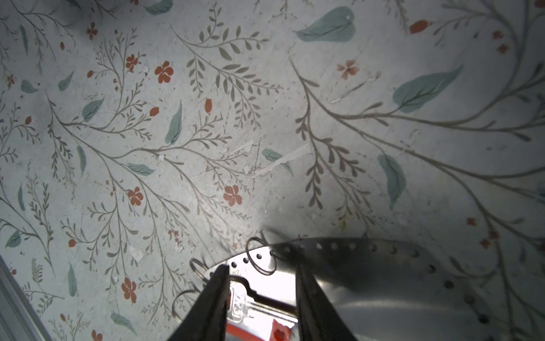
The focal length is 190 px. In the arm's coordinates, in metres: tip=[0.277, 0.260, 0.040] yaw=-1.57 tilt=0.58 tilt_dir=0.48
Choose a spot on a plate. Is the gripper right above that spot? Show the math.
Plate: pixel (383, 266)
Spot straight below the gripper: (274, 251)
Error right in the picture ≈ 0.062 m
Error up in the picture ≈ -0.001 m
Picture right, in the arm's axes = (cos(yaw), sin(yaw)) = (cos(-1.57), sin(-1.57)) = (0.001, -1.000)
Picture up, in the arm's axes = (-sin(yaw), cos(yaw)) = (1.000, 0.001)
Move = error right · picture right + error up · picture up = 0.062 · (0.001, -1.000) + (-0.001) · (1.000, 0.001) = (-0.001, -0.062) m
New position = tip + move = (0.277, 0.260) + (-0.001, -0.062) = (0.276, 0.198) m
Length of the move = √((-0.001)² + (-0.062)²) = 0.062 m
Lined up (within 0.02 m)? 0.062 ≥ 0.02, so no
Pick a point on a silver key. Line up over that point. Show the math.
Silver key: pixel (245, 301)
Spot straight below the gripper: (274, 251)
Error right in the picture ≈ -0.020 m
Error up in the picture ≈ -0.033 m
Picture right, in the arm's axes = (cos(yaw), sin(yaw)) = (cos(-1.57), sin(-1.57)) = (0.001, -1.000)
Picture up, in the arm's axes = (-sin(yaw), cos(yaw)) = (1.000, 0.001)
Move = error right · picture right + error up · picture up = -0.020 · (0.001, -1.000) + (-0.033) · (1.000, 0.001) = (-0.033, 0.020) m
New position = tip + move = (0.277, 0.260) + (-0.033, 0.020) = (0.244, 0.280) m
Length of the move = √((-0.033)² + 0.020²) = 0.039 m
Lined up to begin with (within 0.02 m)? 0.039 ≥ 0.02, so no
